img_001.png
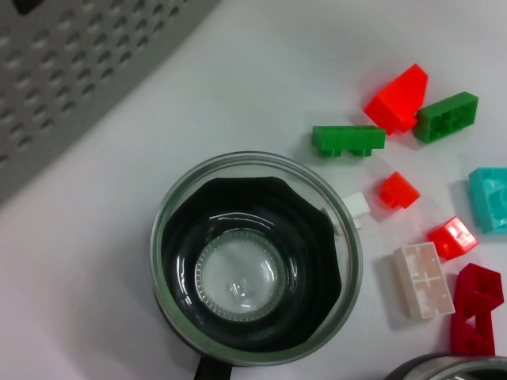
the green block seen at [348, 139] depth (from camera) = 224 mm
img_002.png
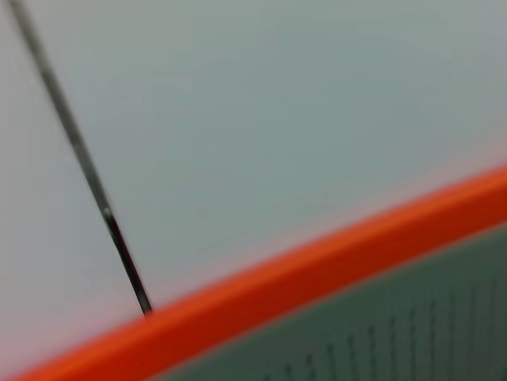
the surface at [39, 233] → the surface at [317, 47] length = 108 mm
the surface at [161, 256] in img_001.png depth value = 172 mm
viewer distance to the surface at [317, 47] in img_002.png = 204 mm
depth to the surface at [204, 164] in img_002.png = 209 mm
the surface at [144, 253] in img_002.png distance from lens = 216 mm
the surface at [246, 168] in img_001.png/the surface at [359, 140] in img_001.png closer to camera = the surface at [246, 168] in img_001.png
